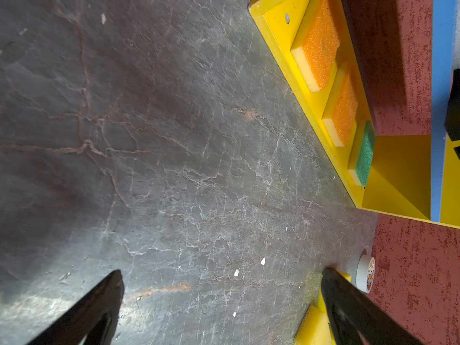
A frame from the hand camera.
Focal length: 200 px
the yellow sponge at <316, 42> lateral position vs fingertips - right by 117mm
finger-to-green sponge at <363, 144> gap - 437mm
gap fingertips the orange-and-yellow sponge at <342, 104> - 318mm
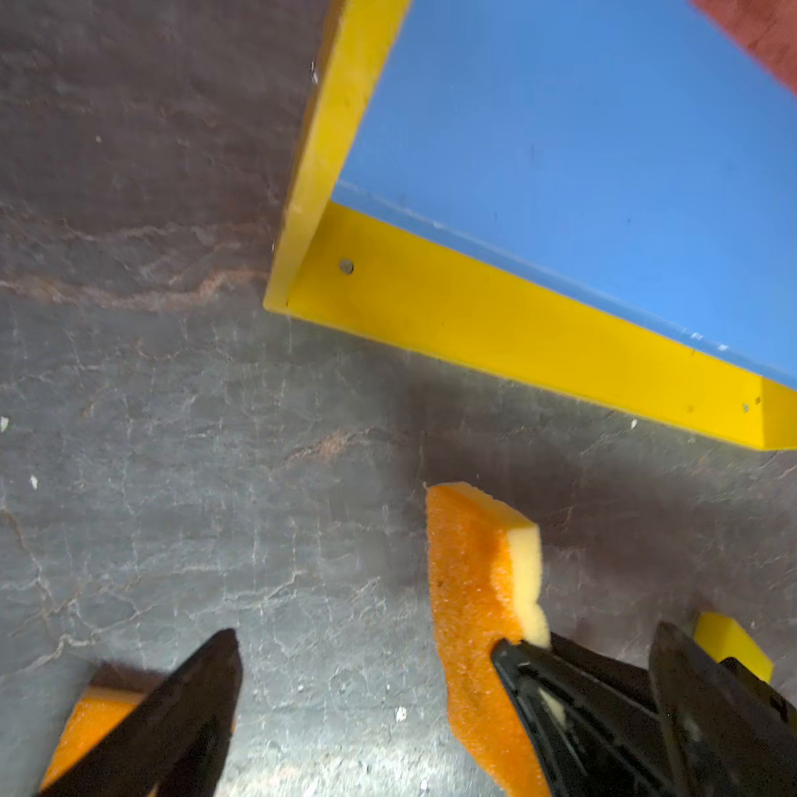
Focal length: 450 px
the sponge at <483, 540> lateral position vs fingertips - right by 15mm
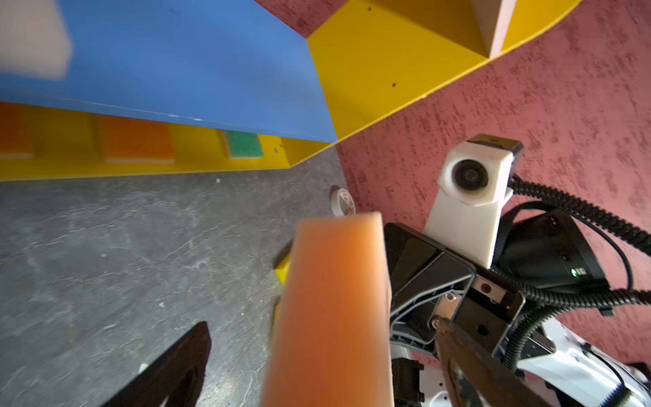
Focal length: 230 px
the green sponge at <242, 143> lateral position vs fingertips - left by 135mm
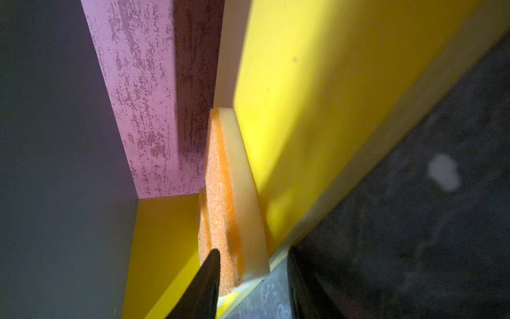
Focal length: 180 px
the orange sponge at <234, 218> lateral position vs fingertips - left by 8mm
